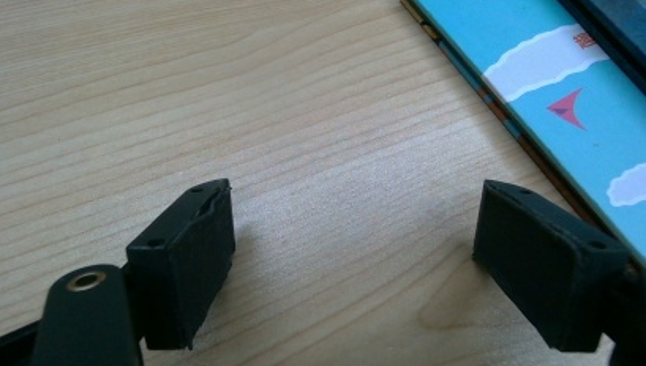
I'd like the distance from the camera to the light blue book seen at (555, 79).
11.7 cm.
What's the z-distance of the point at (626, 158) from the camera?
10.3 cm.
How far does the point at (75, 246) lie from the point of view of this shot?
10.3 cm.
Can you estimate how far the light blue book seen at (555, 79) is from the point at (626, 158)?
3.4 cm.
What's the 3D distance the point at (196, 196) to the point at (327, 93)?
7.1 cm.
How much distance separates the camera from the point at (41, 89)?
13.3 cm.
